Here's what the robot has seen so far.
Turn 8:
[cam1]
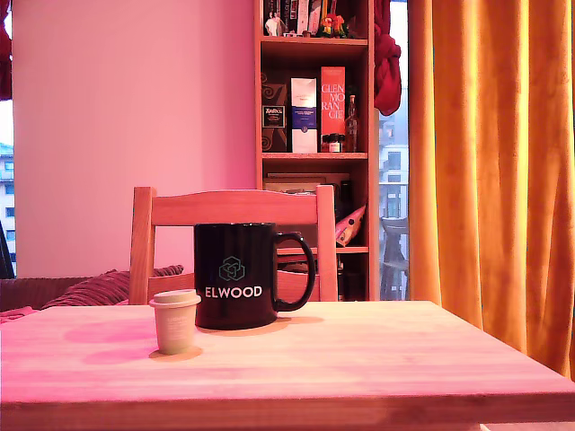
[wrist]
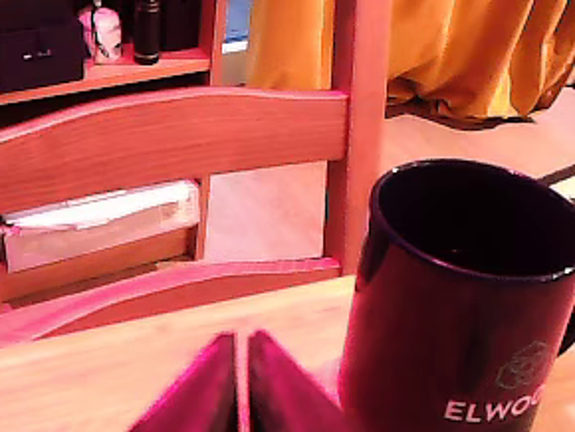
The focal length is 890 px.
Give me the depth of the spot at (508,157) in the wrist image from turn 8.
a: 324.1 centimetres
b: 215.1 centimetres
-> b: 215.1 centimetres
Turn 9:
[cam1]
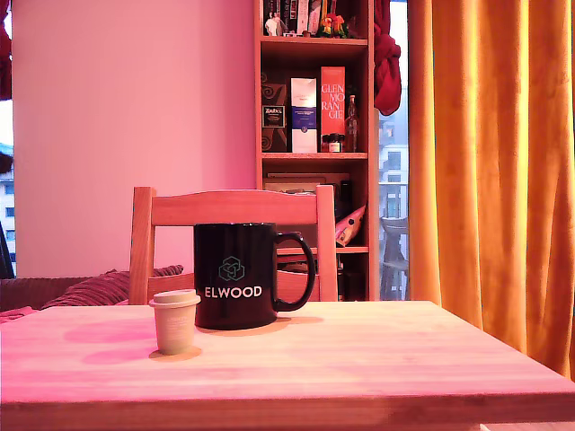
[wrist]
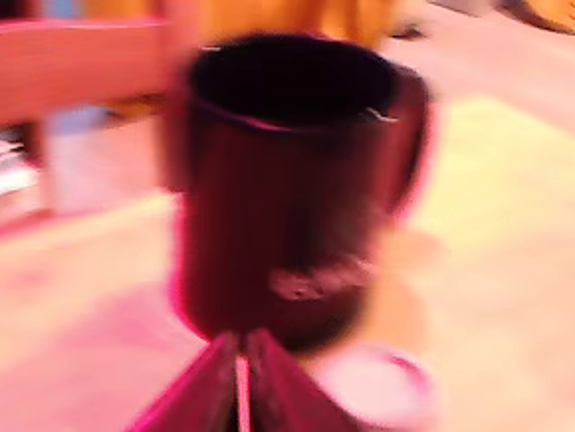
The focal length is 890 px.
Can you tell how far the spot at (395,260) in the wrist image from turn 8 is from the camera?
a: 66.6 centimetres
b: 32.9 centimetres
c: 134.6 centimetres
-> b: 32.9 centimetres
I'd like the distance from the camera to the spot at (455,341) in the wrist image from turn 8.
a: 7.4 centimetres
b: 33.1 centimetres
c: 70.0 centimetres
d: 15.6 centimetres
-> b: 33.1 centimetres
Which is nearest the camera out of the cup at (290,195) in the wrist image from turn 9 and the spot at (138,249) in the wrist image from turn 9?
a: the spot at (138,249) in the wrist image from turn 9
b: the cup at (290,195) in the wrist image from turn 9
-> b: the cup at (290,195) in the wrist image from turn 9
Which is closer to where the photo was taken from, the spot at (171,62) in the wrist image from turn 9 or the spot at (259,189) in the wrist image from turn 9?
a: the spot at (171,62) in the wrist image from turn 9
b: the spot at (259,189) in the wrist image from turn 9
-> b: the spot at (259,189) in the wrist image from turn 9
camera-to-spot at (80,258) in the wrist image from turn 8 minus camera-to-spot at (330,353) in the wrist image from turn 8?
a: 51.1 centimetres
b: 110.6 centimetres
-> b: 110.6 centimetres
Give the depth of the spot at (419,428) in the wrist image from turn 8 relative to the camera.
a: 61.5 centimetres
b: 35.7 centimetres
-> b: 35.7 centimetres
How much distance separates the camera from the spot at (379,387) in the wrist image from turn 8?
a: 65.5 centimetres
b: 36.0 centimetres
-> b: 36.0 centimetres
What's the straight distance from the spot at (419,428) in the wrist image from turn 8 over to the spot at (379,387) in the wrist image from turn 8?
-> 2.1 centimetres.
